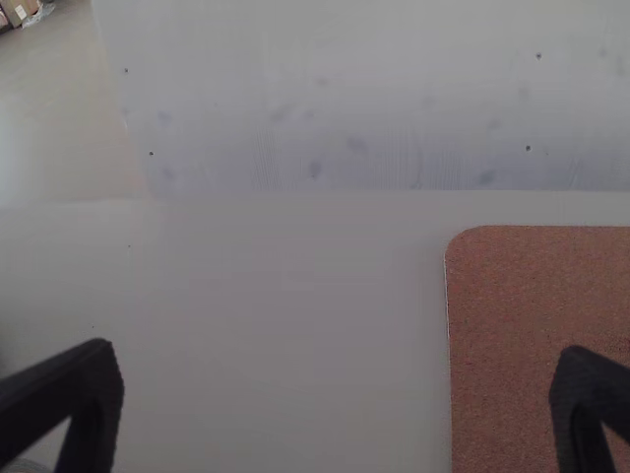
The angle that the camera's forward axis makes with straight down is 47°.
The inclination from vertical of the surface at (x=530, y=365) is 89°.
